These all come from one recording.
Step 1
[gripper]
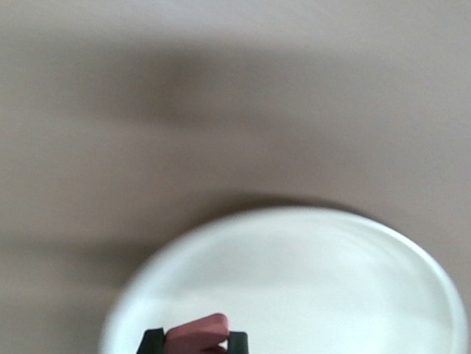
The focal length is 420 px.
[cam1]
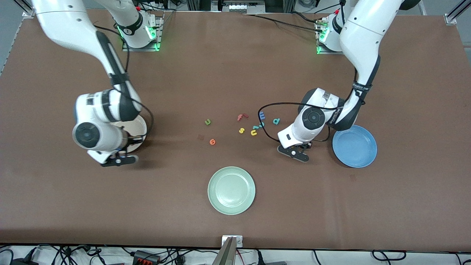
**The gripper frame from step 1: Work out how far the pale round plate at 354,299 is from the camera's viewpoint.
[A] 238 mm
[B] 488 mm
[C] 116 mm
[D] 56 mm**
[A] 238 mm

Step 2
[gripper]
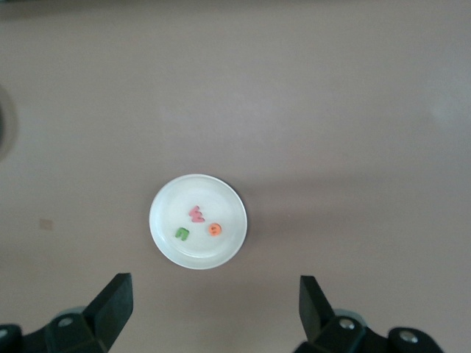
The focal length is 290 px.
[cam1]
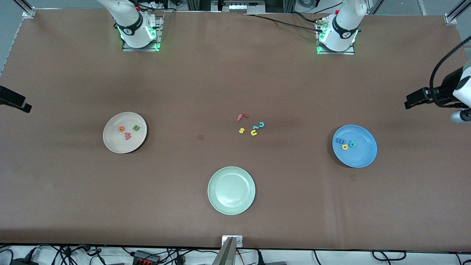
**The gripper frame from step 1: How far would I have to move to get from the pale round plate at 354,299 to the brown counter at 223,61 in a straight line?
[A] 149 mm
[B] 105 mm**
[A] 149 mm

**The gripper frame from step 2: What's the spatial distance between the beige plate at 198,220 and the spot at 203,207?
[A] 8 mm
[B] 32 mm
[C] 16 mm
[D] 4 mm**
[B] 32 mm

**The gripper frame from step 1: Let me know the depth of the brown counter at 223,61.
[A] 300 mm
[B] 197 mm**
[B] 197 mm

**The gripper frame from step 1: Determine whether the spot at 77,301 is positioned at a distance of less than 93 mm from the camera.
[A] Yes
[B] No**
[B] No

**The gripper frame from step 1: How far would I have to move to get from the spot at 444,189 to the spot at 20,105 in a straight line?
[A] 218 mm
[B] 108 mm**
[A] 218 mm

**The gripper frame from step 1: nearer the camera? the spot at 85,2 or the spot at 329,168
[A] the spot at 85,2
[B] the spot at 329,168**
[A] the spot at 85,2

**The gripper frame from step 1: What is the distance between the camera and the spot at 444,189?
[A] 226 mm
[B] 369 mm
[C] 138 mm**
[A] 226 mm

